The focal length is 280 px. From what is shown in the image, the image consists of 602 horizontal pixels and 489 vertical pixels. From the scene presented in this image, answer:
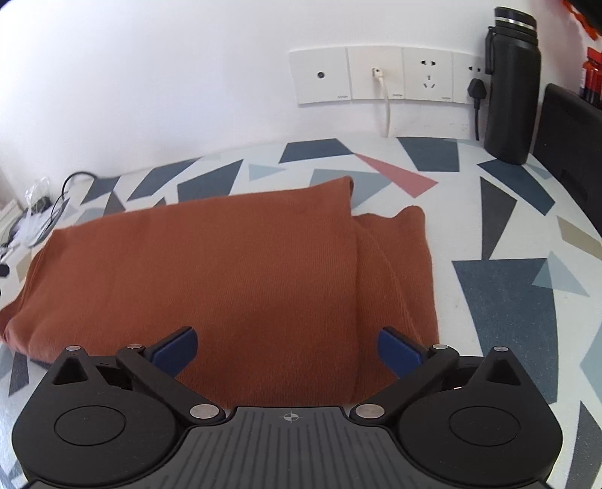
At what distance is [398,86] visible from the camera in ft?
1.142

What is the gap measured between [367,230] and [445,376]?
186mm

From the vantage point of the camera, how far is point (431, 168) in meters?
0.324

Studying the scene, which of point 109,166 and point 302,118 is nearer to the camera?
point 302,118

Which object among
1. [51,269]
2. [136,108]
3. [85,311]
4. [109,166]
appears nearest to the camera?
[85,311]

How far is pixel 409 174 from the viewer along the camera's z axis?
0.320 metres

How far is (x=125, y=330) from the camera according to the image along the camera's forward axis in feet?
0.699

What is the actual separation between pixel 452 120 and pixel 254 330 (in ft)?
1.474

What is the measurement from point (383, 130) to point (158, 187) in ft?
1.245

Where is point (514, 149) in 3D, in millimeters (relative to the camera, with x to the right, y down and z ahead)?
(343, -170, 296)

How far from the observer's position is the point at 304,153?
0.400m

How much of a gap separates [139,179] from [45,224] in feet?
1.018

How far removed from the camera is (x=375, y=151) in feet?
1.227

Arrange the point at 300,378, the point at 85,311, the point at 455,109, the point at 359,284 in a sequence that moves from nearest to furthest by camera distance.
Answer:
1. the point at 300,378
2. the point at 359,284
3. the point at 85,311
4. the point at 455,109

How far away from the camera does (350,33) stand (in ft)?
0.994

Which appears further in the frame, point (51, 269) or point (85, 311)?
point (51, 269)

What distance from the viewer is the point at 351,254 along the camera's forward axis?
224 mm

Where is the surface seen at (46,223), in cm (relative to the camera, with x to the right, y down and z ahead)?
(-58.3, -9.3, 49.3)

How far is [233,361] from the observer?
183mm

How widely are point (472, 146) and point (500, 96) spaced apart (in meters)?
0.107

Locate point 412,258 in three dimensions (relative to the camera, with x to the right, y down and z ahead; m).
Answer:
(0.101, -0.003, 0.212)

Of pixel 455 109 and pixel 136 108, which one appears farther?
pixel 136 108

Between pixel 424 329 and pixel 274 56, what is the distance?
0.413 m
